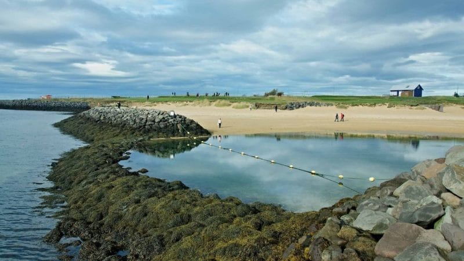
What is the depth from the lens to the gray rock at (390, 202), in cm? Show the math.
Edges: (380, 198), (398, 202)
Real size parallel to the image plane ≈ 38.5 cm
Size in pixels = √((398 - 380)² + (202 - 198)²) = 18 px
Focal length ≈ 360 px
Distance from the camera = focal length × real size / size in pixels = 360 × 38.5 / 18 = 770.0 cm
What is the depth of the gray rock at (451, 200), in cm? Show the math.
Edges: (440, 197), (460, 200)
Real size parallel to the image plane ≈ 38.7 cm
Size in pixels = √((460 - 440)² + (200 - 197)²) = 20 px
Distance from the camera = focal length × real size / size in pixels = 360 × 38.7 / 20 = 696.6 cm
